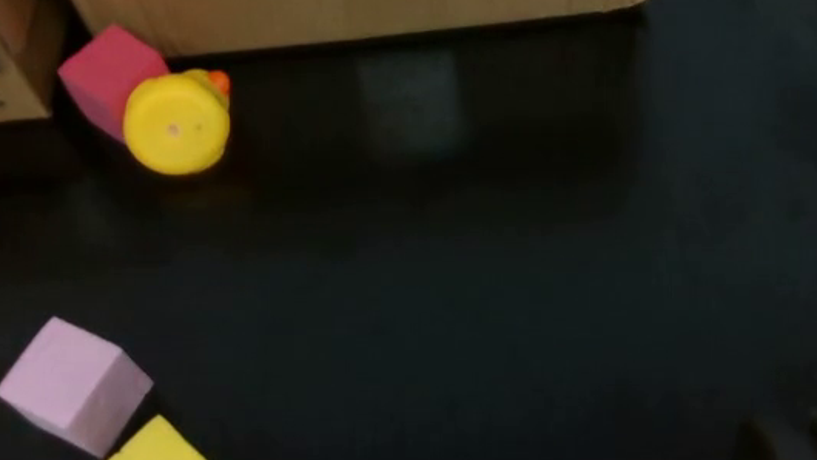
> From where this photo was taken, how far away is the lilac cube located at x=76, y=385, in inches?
Its depth is about 13.8 in.
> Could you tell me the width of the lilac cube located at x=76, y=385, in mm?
Somewhere near 48 mm.
